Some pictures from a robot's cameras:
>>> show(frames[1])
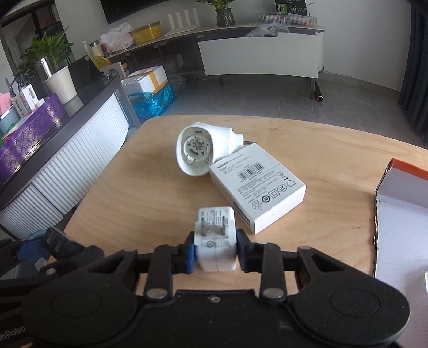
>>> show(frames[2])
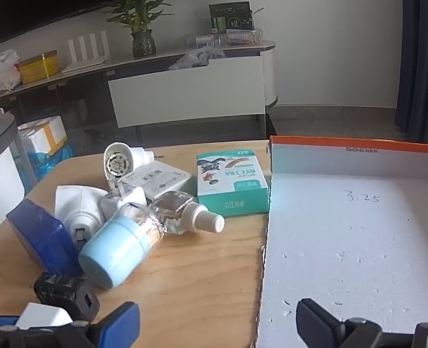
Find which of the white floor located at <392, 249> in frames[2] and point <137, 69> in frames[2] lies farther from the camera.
point <137, 69> in frames[2]
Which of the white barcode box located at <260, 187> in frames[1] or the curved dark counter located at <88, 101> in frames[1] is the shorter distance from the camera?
the white barcode box
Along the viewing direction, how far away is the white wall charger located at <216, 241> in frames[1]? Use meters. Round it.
0.11 m
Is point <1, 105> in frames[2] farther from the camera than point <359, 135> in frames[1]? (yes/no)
yes
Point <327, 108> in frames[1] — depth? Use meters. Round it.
0.94 m
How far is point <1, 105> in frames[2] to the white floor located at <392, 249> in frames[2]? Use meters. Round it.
1.81 m
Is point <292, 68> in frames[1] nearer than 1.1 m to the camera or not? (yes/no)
yes
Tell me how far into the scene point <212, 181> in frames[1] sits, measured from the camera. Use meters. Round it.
0.21 m
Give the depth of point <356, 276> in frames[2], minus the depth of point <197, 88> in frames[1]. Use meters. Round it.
-1.10 m
